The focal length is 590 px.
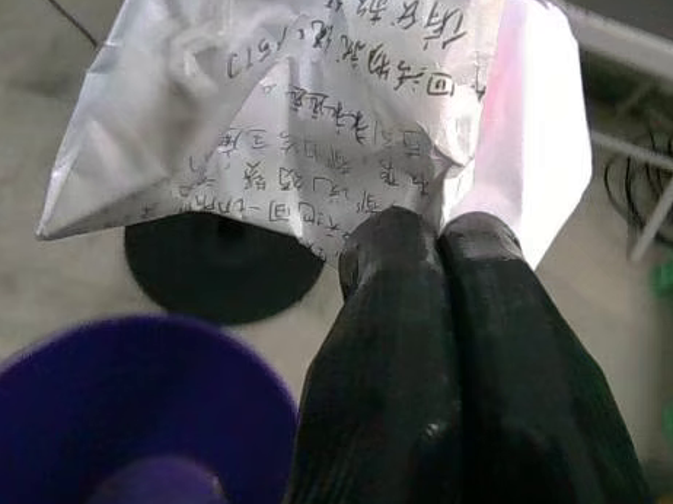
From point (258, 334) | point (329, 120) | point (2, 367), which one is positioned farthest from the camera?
point (258, 334)

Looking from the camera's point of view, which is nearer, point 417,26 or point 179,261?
point 417,26

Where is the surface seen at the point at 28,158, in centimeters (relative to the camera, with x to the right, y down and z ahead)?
(-43.7, -13.5, 87.4)

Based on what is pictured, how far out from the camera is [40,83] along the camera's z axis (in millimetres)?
927

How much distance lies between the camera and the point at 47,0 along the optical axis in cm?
100.9

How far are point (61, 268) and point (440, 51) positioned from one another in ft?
2.664

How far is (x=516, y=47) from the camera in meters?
0.100

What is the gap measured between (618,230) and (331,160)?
1.004 metres

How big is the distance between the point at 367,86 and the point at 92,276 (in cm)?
78.1

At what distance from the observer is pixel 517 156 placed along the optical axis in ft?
0.350

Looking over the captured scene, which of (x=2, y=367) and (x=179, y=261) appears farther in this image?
(x=179, y=261)

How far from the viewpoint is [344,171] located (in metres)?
0.122

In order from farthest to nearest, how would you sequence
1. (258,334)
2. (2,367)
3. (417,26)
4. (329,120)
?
(258,334) > (2,367) > (329,120) > (417,26)

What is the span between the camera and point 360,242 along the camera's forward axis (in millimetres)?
81

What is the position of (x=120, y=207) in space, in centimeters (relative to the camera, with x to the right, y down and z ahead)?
(-4.5, -0.9, 12.9)

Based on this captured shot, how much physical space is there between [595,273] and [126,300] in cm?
70.5

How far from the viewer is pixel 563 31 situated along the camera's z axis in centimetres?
10.4

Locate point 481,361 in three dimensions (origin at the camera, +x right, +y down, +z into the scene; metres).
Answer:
(0.015, 0.012, 0.063)

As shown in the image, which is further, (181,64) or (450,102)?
(181,64)

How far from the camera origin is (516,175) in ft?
0.353

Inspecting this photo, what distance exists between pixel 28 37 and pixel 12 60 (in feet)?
0.178

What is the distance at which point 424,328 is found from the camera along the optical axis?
2.46 inches

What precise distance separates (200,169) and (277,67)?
2.9cm
